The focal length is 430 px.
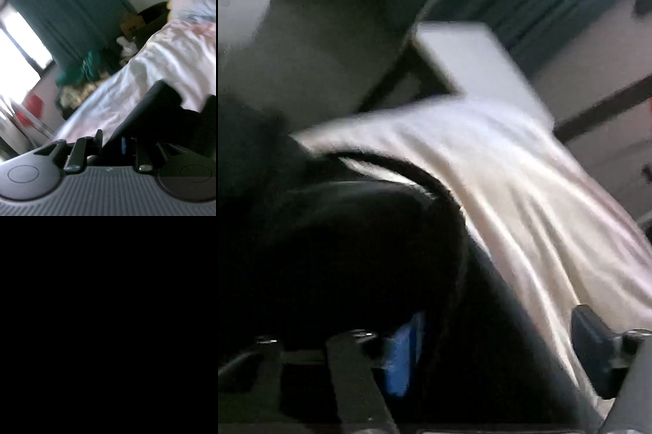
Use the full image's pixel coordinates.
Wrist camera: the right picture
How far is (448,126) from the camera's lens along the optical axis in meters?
0.47

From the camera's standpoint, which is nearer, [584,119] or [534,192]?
[534,192]

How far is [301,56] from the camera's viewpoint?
1.41 metres

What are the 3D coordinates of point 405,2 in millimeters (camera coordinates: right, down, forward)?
(-156, -943, 1758)

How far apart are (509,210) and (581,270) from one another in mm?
102

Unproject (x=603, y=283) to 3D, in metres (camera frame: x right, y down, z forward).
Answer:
(0.184, 0.074, 0.448)

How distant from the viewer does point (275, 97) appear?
4.109 feet

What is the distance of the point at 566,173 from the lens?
516mm

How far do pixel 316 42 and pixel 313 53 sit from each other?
0.224ft

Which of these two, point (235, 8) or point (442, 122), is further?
point (235, 8)

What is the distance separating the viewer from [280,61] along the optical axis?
4.393ft

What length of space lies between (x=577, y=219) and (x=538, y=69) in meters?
1.36

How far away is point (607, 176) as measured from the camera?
1.32 metres

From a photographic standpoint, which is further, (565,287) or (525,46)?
(525,46)

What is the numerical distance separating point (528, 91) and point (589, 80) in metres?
0.53

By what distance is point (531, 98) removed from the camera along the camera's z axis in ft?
4.09

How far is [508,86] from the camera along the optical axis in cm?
118.6
